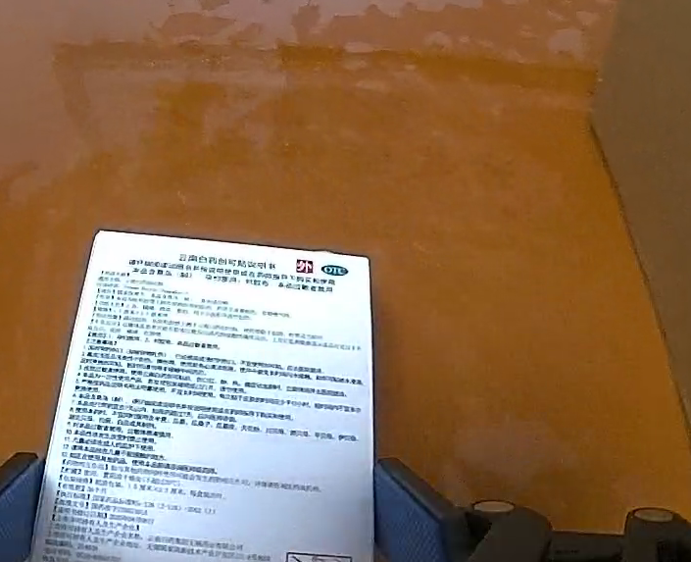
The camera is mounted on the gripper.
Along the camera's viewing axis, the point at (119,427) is 13.3 cm out.
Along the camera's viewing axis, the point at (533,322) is 24.1 cm out.
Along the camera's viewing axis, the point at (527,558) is 8.3 cm out.
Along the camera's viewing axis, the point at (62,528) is 12.0 cm out.
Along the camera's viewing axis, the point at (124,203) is 26.3 cm out.
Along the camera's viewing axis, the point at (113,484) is 12.7 cm out.
